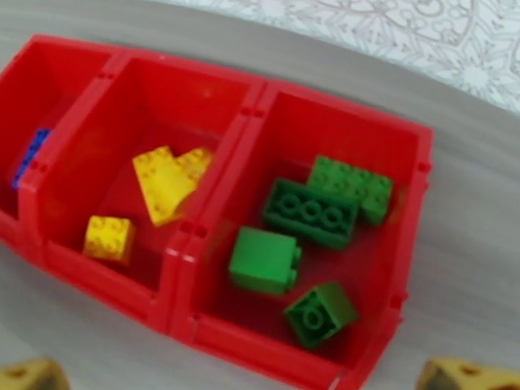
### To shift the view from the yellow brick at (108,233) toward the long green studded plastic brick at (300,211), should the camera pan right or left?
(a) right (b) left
(a)

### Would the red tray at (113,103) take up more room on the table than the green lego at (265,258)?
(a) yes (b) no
(a)

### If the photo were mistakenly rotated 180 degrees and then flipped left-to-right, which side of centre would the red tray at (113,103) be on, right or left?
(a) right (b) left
(b)

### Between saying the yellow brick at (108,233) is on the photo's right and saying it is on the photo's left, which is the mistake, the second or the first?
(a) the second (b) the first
(b)

